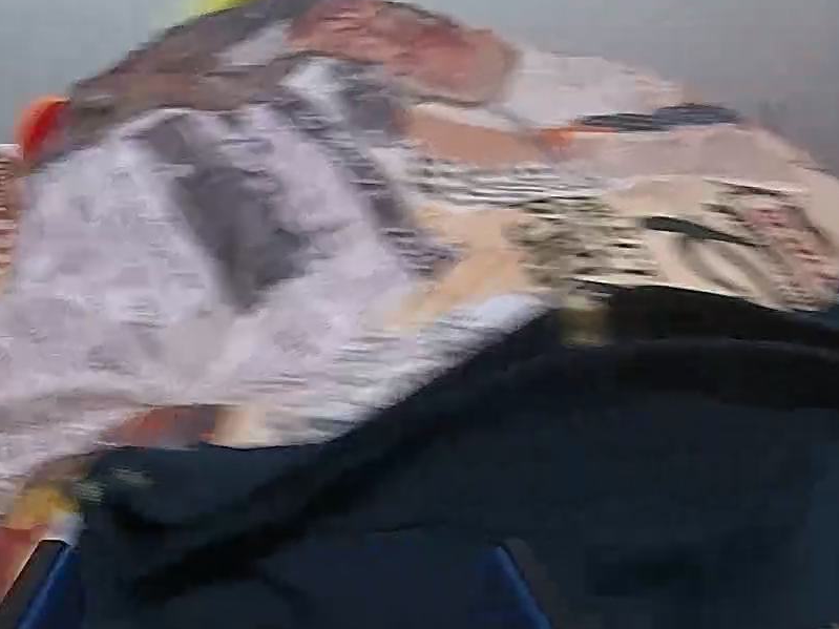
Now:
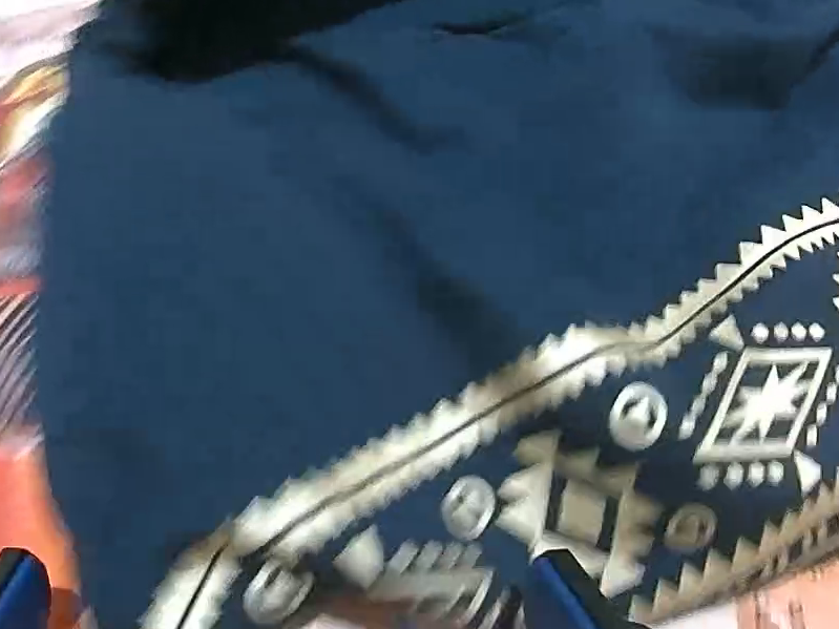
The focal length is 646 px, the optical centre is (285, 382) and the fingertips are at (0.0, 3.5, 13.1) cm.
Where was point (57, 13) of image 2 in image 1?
[57, 399]
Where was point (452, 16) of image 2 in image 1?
[407, 517]
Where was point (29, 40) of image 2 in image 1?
[34, 435]
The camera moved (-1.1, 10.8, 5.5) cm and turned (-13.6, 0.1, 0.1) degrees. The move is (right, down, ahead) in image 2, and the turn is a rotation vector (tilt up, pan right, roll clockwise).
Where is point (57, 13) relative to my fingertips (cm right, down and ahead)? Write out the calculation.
Same point in image 1: (57, 399)
Lens distortion: too large to triangulate
Estimated depth ≈ 25.4 cm
Right of the camera ≈ -10.7 cm
Down from the camera ≈ -17.4 cm
Offset = (right, down, depth) - fingertips = (-10.7, -17.4, 25.4) - (0.0, 3.5, 13.1) = (-10.7, -20.9, 12.3) cm
Would the fingertips close on that exact spot? no
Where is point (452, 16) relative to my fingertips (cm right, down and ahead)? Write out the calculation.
Same point in image 1: (407, 517)
Lens distortion: too large to triangulate
Estimated depth ≈ 16.9 cm
Right of the camera ≈ 5.1 cm
Down from the camera ≈ -11.1 cm
Offset = (right, down, depth) - fingertips = (5.1, -11.1, 16.9) - (0.0, 3.5, 13.1) = (5.1, -14.6, 3.8) cm
Would the fingertips close on that exact spot? no
